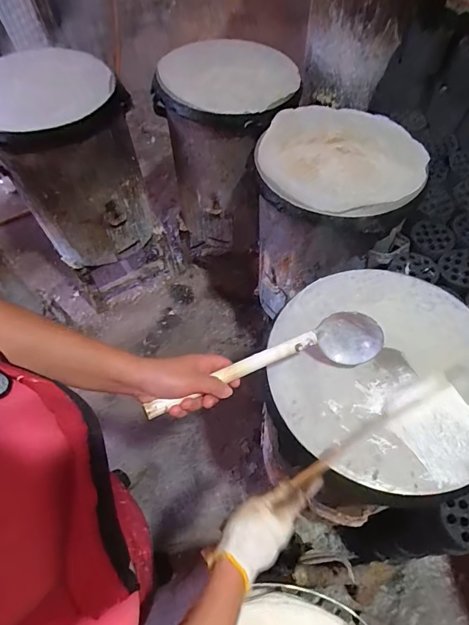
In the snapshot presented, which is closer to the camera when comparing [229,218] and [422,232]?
[422,232]

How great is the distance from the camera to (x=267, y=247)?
100.0 centimetres

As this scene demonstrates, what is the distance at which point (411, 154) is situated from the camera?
0.828m

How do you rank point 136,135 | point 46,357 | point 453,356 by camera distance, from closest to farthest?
point 46,357
point 453,356
point 136,135

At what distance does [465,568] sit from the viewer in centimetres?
110.3

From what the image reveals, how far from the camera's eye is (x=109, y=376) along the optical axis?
0.435 meters

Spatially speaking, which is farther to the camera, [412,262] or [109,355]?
[412,262]

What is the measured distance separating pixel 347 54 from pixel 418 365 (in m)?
1.076

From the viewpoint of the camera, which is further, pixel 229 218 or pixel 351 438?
pixel 229 218

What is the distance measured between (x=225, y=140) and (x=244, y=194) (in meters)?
0.160

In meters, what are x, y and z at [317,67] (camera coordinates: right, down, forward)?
(0.273, -0.796, 1.245)

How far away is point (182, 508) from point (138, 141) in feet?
6.098

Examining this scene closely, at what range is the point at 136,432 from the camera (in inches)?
53.71

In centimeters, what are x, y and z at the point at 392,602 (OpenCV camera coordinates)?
(45.2, 83.1, 102.6)

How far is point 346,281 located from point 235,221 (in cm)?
61.8

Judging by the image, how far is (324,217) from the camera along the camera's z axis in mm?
769

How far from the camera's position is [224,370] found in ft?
1.612

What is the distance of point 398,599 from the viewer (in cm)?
102.8

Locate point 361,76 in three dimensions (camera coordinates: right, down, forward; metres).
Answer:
(0.417, -0.768, 1.232)

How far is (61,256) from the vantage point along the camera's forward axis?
1.394 m

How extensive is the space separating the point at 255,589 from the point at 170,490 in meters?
0.777

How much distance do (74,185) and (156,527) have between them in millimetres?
1059

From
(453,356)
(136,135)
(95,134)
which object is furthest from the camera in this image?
(136,135)
